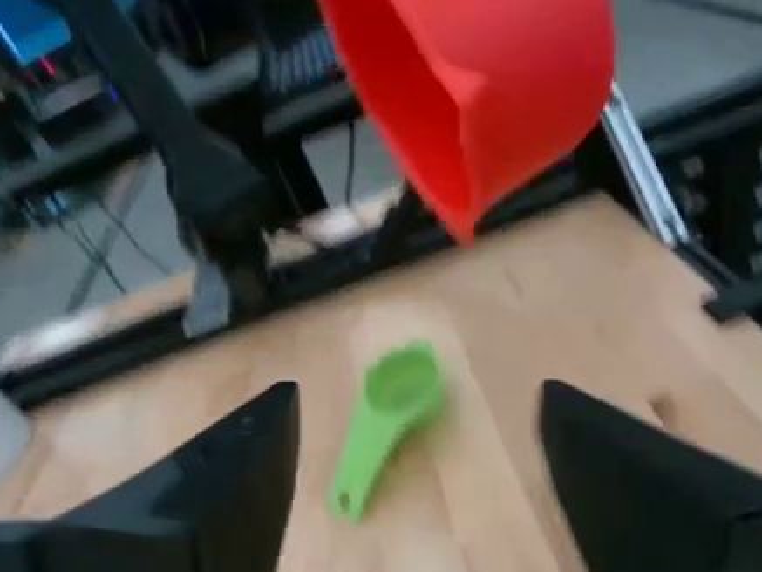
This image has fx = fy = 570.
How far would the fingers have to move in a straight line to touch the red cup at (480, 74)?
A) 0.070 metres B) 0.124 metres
A
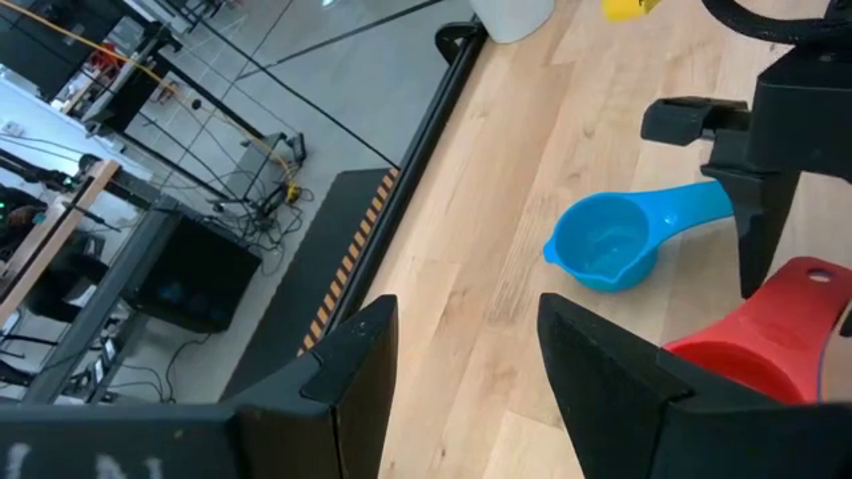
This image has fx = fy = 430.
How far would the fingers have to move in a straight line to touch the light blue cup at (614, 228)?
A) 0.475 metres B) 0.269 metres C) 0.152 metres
B
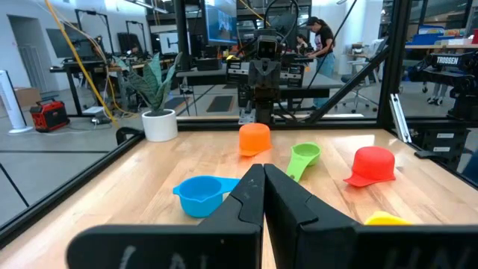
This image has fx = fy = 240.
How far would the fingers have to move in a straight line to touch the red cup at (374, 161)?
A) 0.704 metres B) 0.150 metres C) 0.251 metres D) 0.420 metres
D
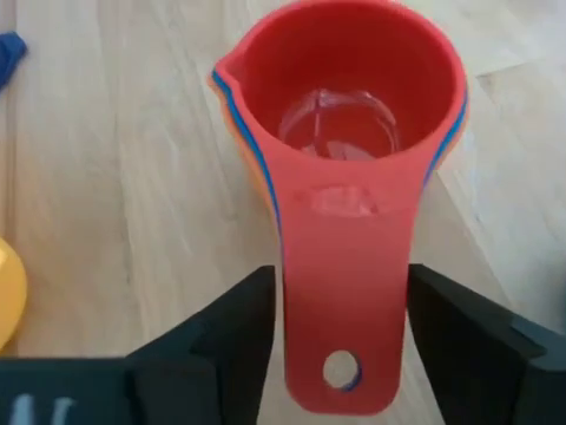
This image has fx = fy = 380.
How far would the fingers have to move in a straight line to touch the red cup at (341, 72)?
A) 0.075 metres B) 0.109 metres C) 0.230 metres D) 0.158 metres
A
